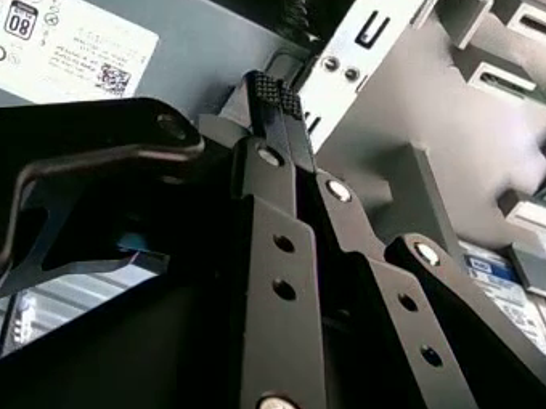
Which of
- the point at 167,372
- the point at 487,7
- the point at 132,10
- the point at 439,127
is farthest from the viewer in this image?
the point at 439,127

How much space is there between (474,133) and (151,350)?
35.8 centimetres

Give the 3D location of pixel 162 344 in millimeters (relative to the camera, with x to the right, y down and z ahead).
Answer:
(-14, 17, 78)

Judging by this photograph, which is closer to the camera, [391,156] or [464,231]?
[391,156]

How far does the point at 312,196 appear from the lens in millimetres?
129

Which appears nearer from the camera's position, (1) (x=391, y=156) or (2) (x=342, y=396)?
(2) (x=342, y=396)

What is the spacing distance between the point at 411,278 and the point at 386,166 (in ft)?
1.03

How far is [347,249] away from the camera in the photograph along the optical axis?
0.11m

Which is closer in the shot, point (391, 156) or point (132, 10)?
point (132, 10)

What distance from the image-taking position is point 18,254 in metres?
0.09

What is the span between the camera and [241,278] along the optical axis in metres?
0.08

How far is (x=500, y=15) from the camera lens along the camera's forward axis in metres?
0.34

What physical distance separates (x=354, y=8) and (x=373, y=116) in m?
0.22

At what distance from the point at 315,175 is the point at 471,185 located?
315 mm

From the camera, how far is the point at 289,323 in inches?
3.17

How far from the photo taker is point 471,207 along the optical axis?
1.429 feet

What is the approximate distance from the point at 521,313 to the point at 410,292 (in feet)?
1.11

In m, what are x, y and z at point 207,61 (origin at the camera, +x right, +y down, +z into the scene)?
(-0.021, -0.047, 0.204)

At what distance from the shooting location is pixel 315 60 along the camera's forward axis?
0.19 m

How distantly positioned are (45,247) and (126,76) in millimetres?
121

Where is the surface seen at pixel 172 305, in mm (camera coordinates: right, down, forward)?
(-13, 13, 85)

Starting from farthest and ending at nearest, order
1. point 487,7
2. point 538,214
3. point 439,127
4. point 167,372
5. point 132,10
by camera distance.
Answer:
point 538,214 > point 439,127 > point 487,7 > point 132,10 > point 167,372

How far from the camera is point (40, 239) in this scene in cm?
9.5
